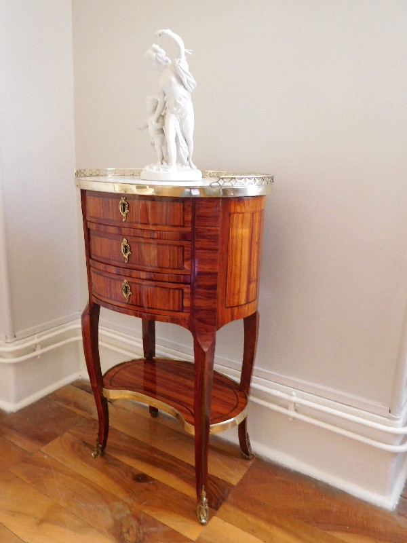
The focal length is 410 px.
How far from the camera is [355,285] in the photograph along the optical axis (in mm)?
1267

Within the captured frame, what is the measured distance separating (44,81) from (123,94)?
0.34 meters

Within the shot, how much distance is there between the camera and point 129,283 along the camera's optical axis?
44.7 inches

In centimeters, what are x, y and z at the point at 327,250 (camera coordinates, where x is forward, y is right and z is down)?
(130, 39, -7)

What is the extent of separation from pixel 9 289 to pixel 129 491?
90 centimetres

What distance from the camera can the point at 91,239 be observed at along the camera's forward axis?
1.23 m

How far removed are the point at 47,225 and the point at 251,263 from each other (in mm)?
1027

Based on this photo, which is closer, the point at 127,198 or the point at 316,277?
the point at 127,198

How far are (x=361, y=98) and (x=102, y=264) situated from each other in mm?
879

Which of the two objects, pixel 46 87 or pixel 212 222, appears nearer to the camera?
pixel 212 222

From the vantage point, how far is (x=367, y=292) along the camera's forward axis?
4.09ft

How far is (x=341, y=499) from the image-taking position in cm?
129

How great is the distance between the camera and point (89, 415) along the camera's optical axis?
66.4 inches

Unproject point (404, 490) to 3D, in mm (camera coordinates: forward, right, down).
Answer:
(1352, 661, 719)

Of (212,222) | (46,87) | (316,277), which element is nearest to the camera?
(212,222)

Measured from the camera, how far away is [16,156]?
1.61 meters

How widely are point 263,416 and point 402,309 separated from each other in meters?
0.62

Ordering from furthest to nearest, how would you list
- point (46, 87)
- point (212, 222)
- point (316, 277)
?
point (46, 87) > point (316, 277) > point (212, 222)

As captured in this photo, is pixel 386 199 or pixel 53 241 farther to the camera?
pixel 53 241

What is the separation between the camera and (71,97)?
1778 mm

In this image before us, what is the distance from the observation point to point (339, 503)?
1278 mm

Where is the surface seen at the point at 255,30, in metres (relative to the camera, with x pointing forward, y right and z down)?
(1.30, 0.16, -0.76)

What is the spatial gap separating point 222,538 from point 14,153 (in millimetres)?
1504
